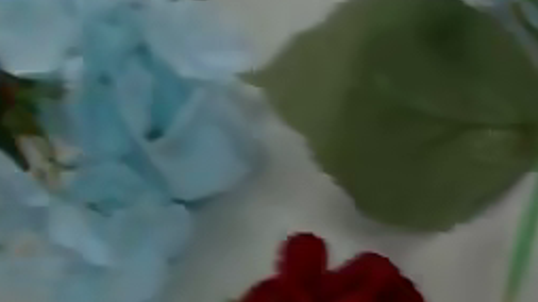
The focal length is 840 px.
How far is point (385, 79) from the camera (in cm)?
28.2
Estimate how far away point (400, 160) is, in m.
0.283
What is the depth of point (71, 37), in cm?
29.1
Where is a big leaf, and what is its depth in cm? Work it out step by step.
Pixel: (417, 109)
Opposite edges: (338, 7), (496, 197)
Apparent size = √((496 - 338)² + (197 - 7)²) = 247 px
Actual size ≈ 8.3 cm
Distance from the camera = focal length × actual size / apparent size = 840 × 8.3 / 247 = 28.2 cm
